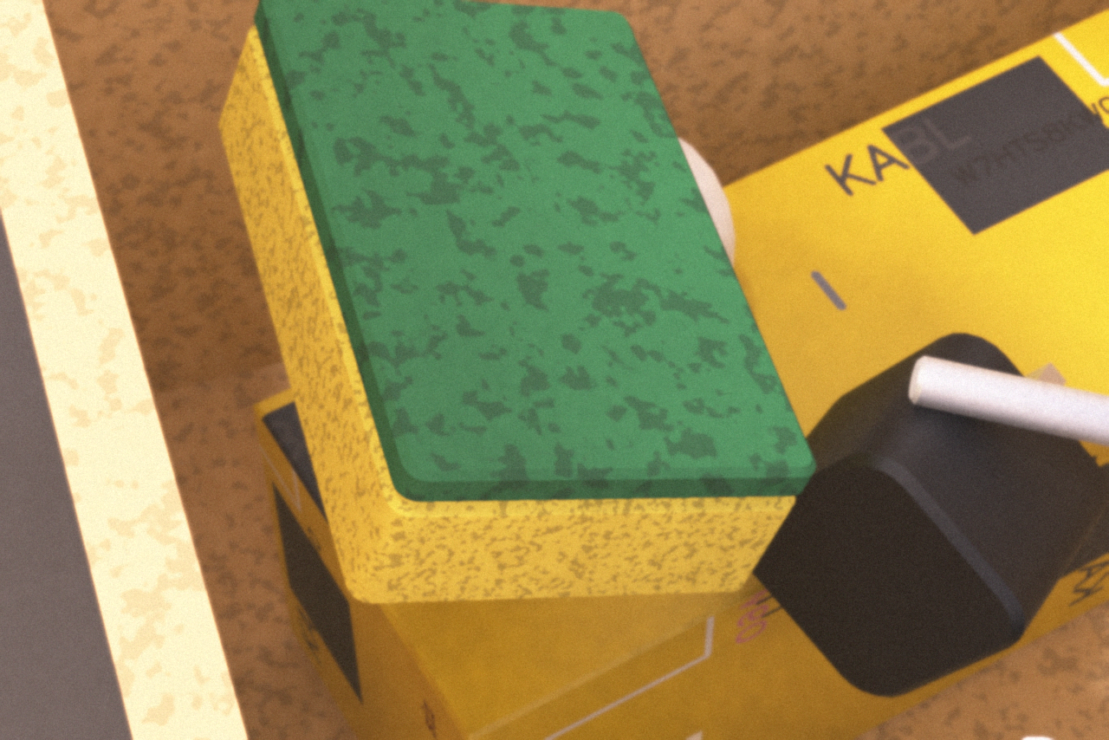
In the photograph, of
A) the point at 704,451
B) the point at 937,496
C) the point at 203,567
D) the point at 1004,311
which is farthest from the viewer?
the point at 203,567

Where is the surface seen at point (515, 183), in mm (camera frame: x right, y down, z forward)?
(-5, -25, 356)

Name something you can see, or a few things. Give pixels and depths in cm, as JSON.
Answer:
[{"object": "plug", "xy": [928, 528], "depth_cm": 36.9}]

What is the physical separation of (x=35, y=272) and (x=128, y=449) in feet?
0.081

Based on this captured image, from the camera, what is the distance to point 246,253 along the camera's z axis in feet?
1.635

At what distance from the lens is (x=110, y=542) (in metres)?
0.247

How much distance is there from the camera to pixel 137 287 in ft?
1.628

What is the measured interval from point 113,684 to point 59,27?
0.416 ft

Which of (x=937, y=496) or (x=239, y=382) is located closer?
(x=937, y=496)

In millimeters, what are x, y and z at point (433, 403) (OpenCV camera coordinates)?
(-15, 4, 324)

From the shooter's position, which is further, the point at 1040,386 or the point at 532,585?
the point at 1040,386

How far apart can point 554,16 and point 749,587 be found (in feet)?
0.312

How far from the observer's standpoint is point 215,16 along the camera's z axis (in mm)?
447

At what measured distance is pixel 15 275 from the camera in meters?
0.546

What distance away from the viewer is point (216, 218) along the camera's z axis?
1.600ft

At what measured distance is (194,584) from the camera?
9.61 inches

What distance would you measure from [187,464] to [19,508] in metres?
0.034

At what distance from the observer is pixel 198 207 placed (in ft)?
1.587
